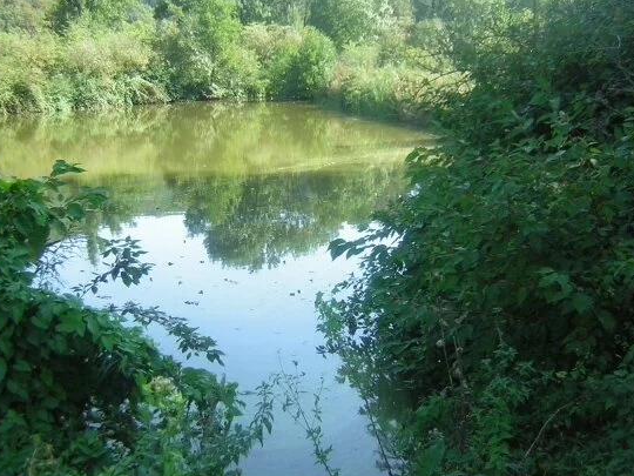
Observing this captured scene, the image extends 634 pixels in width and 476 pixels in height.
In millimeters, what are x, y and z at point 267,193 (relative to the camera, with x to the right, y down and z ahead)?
(-843, -753, 11960)

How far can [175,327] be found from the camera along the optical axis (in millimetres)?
3849

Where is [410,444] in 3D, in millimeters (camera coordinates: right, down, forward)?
(466, 1031, 3540)

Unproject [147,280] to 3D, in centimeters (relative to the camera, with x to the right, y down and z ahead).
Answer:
(-176, 44, 732)

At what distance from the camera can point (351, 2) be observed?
126 feet

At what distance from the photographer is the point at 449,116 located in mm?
5101

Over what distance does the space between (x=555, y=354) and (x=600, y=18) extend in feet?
7.61

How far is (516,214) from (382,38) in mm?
29630

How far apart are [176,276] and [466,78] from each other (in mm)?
3720

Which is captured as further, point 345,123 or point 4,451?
point 345,123

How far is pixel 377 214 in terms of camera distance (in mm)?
5319

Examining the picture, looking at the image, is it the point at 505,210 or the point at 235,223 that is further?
the point at 235,223

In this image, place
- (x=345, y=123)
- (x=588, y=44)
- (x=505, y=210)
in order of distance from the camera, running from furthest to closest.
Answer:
1. (x=345, y=123)
2. (x=588, y=44)
3. (x=505, y=210)

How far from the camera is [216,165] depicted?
1507 cm

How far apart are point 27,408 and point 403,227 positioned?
2.94 metres

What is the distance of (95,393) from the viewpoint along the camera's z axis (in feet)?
10.2

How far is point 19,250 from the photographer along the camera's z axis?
10.3 ft

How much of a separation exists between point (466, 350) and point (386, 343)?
1.19 metres

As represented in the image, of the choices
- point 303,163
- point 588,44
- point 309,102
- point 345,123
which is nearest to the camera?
point 588,44

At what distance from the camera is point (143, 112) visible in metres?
28.2

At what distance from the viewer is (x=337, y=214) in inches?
408

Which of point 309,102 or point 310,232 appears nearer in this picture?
point 310,232

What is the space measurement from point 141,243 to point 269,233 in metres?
1.66
